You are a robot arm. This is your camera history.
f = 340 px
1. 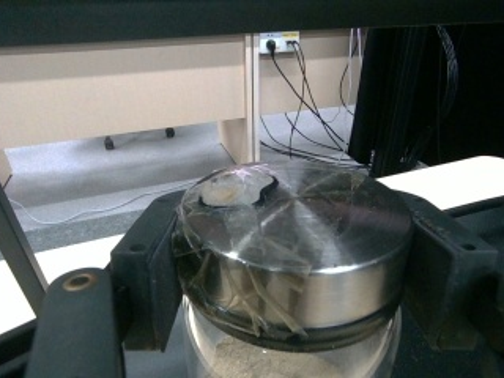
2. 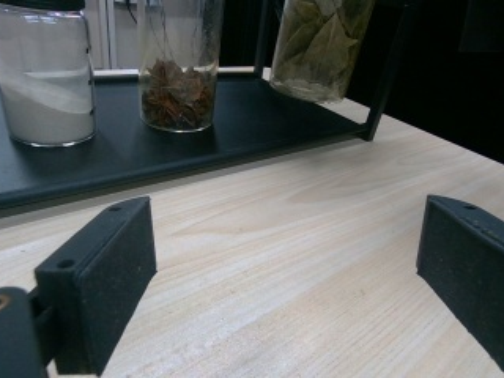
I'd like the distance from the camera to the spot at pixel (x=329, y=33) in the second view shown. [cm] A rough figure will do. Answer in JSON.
{"estimate_cm": 25}
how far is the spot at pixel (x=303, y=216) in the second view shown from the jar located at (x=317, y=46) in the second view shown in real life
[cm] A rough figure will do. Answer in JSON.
{"estimate_cm": 13}
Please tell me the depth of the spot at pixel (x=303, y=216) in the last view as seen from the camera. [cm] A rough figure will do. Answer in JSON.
{"estimate_cm": 23}
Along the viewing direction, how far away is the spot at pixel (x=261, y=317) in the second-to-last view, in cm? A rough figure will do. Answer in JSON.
{"estimate_cm": 7}
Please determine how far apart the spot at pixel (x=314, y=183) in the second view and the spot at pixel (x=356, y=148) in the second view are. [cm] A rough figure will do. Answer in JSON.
{"estimate_cm": 10}
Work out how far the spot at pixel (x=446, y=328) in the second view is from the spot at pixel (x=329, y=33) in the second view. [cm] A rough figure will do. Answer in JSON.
{"estimate_cm": 20}
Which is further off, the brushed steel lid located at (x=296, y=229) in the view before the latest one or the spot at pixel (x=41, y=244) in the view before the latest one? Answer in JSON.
{"estimate": "spot at pixel (x=41, y=244) in the view before the latest one"}
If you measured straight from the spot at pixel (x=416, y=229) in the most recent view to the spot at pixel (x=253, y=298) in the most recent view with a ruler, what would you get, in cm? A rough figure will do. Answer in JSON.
{"estimate_cm": 14}
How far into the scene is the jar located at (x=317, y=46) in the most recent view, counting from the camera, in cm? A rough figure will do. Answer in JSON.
{"estimate_cm": 25}
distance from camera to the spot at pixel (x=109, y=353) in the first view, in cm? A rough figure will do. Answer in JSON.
{"estimate_cm": 5}
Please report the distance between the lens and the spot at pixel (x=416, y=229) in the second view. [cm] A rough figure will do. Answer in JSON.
{"estimate_cm": 23}
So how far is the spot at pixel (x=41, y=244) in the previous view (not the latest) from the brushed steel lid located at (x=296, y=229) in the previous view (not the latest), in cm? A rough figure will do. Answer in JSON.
{"estimate_cm": 146}
